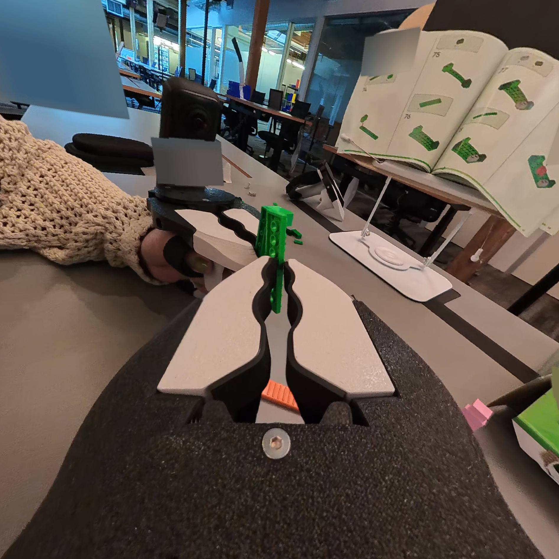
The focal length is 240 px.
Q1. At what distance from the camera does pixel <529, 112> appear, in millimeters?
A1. 310 mm

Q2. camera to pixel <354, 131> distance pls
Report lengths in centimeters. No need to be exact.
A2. 42 cm

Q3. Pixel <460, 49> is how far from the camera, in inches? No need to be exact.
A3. 13 in

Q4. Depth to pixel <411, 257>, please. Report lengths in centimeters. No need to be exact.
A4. 52 cm

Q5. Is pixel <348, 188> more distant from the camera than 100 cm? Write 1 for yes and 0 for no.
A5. 1

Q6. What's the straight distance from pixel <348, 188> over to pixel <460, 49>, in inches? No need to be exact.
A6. 89 in

